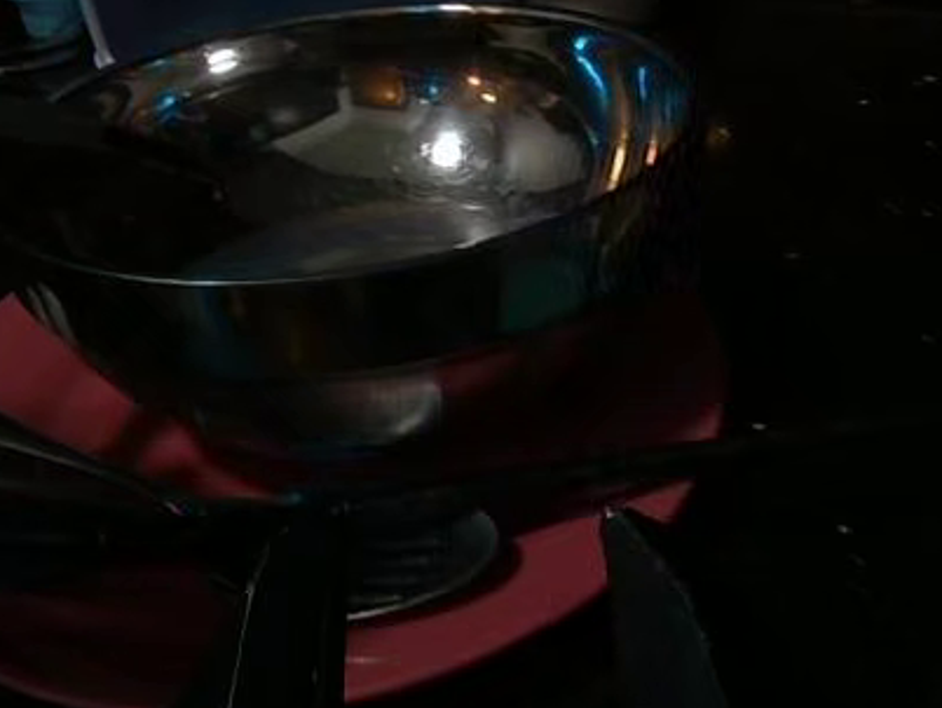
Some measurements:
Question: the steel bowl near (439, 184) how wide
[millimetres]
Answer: To fit around the steel bowl near (439, 184), the fingers should spread 128 millimetres.

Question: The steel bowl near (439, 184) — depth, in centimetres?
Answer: From the viewpoint of this photo, the steel bowl near (439, 184) is 27.7 centimetres away.

